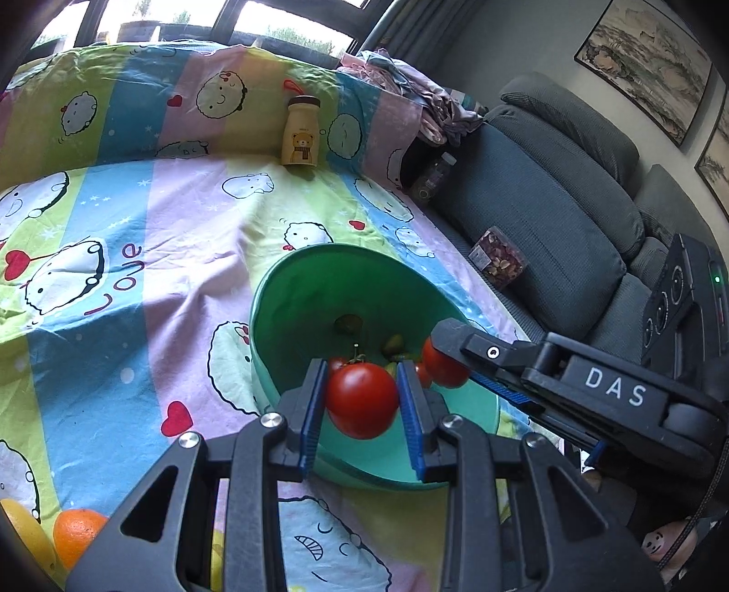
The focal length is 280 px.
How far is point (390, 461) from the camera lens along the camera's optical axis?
0.645 ft

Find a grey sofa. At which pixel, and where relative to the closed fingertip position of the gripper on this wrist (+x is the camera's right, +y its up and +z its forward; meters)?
[546,218], offset (0.469, 0.240, 0.461)

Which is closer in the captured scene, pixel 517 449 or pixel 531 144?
pixel 517 449

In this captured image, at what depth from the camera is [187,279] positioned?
19.3 centimetres

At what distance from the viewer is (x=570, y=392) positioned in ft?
0.192

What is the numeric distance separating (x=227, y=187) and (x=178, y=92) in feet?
0.731

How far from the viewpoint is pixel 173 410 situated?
5.82 inches

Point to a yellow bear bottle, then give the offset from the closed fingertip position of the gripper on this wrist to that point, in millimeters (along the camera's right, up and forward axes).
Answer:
[299,132], offset (-114, 321, 283)

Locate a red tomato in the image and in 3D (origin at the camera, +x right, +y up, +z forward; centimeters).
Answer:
(361, 405), at (-0.1, -4.0, 10.1)

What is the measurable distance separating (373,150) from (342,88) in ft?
0.580

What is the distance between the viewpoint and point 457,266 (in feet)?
1.770

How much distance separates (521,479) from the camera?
0.184 feet

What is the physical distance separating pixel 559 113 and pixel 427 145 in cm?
52.0

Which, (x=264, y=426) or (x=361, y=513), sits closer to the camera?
(x=264, y=426)

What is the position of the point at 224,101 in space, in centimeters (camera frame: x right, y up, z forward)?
(-23.9, 33.3, 34.2)

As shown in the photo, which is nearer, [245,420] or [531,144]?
[245,420]

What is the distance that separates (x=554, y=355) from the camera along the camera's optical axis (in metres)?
0.070

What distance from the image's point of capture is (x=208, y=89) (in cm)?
31.0

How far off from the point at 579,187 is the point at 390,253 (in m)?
0.670

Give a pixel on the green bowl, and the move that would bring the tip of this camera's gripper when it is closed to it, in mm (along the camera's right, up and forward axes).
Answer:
(291, 310), offset (-64, 24, 109)

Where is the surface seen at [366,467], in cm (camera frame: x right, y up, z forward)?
(0.1, -12.9, 18.5)

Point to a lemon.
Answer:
(17,523)

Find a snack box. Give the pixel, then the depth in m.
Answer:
[499,262], 0.572 m
